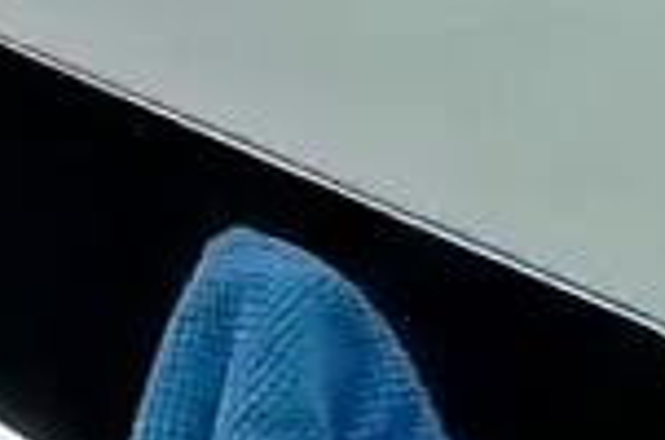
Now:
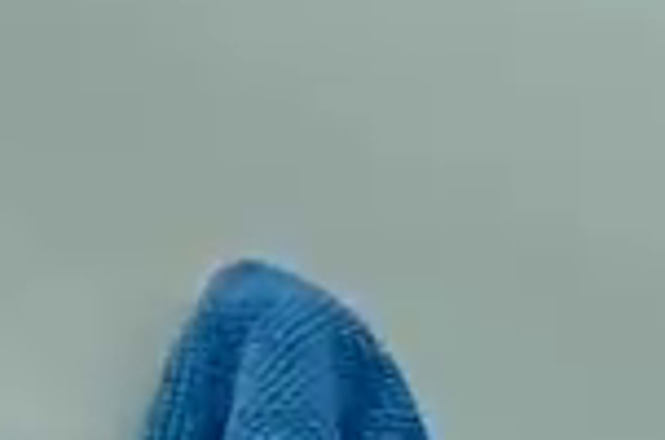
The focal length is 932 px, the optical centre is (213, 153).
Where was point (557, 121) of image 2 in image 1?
out of view
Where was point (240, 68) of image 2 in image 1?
out of view
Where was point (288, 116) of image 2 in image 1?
out of view
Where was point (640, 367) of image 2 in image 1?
out of view
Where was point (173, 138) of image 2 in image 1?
out of view
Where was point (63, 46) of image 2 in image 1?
out of view
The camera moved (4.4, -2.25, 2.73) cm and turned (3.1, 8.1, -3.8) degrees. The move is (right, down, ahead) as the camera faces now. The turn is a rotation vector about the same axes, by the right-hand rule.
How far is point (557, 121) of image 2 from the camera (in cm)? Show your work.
In image 1: out of view, so can't triangulate
Depth by eye ≈ 21.7 cm
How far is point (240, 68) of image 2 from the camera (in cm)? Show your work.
In image 1: out of view, so can't triangulate
Depth by eye ≈ 21.4 cm
